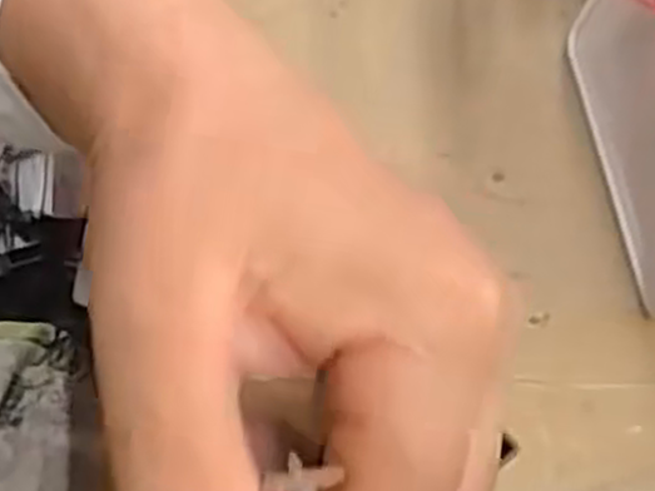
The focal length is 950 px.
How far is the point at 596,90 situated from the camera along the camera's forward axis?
11.55 inches

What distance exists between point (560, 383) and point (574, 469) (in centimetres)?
2.2

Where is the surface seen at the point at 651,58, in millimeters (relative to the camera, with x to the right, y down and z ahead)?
(88, -50, 285)

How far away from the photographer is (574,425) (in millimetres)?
254

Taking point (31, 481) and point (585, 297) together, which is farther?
point (31, 481)

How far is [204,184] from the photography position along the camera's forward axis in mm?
154

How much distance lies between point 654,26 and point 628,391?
3.98 inches

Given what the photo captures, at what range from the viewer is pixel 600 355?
0.263 meters

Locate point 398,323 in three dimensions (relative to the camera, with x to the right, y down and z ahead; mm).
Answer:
(10, 12, 145)

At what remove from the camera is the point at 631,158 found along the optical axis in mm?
288

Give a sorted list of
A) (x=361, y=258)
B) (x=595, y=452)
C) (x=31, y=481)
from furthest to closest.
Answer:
(x=31, y=481)
(x=595, y=452)
(x=361, y=258)

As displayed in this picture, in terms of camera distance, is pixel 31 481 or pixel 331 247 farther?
pixel 31 481

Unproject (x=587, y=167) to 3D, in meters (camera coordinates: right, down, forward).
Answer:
(0.073, -0.021, 0.290)

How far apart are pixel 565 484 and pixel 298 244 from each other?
0.134 metres

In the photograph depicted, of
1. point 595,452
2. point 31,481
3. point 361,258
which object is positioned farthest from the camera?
point 31,481

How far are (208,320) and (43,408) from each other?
309 mm

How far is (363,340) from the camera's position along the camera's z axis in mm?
146

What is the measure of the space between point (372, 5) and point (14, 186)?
60.3 cm

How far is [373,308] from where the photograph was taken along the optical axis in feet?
0.479

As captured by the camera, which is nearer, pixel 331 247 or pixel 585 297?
pixel 331 247

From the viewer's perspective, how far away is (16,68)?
0.201 m

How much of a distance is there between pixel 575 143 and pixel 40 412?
262 millimetres

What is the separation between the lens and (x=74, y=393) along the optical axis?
438 mm
